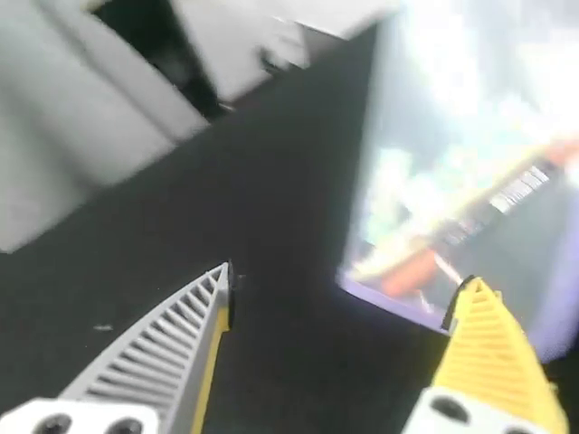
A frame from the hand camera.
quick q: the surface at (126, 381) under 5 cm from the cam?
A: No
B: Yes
A
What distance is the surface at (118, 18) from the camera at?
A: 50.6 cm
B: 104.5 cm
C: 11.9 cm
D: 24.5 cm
A
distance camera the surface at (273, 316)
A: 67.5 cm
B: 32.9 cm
B
